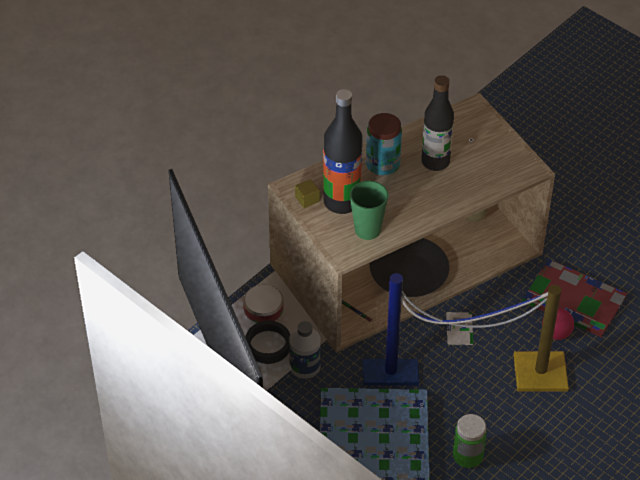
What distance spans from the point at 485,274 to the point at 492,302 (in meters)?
0.071

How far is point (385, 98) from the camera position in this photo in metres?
5.249

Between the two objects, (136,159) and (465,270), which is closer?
(465,270)

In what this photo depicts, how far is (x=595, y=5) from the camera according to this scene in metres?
5.532

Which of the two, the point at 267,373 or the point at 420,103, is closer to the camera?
the point at 267,373

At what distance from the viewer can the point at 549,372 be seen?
348.8cm

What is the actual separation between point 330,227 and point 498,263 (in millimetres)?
459

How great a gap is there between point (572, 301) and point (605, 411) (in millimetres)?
279

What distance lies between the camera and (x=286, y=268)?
11.833 feet

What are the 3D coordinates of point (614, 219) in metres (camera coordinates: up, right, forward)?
(0.046, 0.656, 3.782)

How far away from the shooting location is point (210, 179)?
5025 millimetres

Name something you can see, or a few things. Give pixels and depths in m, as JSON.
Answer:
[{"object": "bottle", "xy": [438, 127], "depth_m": 3.424}]

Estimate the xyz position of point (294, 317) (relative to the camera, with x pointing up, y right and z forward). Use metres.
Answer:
(-0.164, -0.054, 3.596)

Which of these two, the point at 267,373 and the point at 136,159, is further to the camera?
the point at 136,159

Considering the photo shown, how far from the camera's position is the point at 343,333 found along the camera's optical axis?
140.09 inches

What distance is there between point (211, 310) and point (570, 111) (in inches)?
46.19

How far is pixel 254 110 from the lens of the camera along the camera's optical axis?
5.213 m

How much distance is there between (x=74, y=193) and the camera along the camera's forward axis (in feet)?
16.361
